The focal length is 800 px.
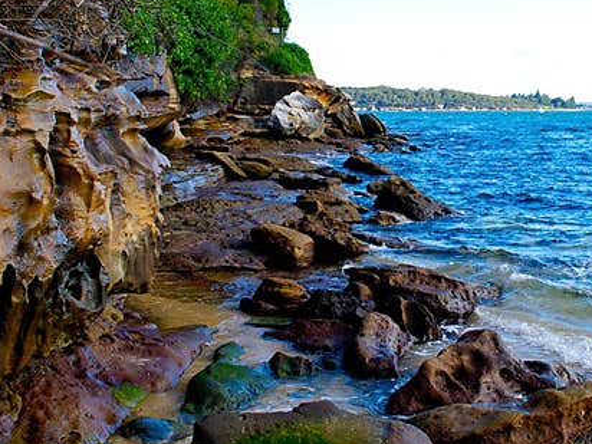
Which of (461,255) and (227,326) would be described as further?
(461,255)

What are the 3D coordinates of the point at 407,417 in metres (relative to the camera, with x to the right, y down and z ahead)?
(1.03, 1.78, 7.33)

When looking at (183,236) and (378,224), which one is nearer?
(183,236)

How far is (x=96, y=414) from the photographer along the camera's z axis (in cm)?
726

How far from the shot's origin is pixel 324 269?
14.3m

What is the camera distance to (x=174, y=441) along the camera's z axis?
711cm

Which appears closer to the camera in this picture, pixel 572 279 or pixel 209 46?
pixel 572 279

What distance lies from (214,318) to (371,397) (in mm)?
3270

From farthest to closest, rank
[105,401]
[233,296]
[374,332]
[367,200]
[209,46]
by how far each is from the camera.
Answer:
1. [209,46]
2. [367,200]
3. [233,296]
4. [374,332]
5. [105,401]

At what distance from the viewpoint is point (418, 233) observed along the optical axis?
18.7m

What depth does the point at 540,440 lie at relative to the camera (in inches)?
248

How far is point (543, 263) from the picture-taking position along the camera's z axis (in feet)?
50.5

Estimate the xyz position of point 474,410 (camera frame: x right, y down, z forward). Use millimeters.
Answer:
(1488, 1563, 6585)

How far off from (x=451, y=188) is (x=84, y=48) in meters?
20.1

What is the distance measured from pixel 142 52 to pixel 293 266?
5.75m

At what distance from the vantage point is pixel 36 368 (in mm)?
7461

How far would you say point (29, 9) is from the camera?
840cm

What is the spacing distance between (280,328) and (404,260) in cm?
560

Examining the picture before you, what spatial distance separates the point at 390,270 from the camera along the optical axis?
39.2 ft

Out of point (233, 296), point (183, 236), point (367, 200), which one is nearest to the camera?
point (233, 296)

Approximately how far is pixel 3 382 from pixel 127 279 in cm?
354

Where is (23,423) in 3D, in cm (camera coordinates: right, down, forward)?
(-213, 159, 686)

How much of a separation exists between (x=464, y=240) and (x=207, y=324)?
28.8ft
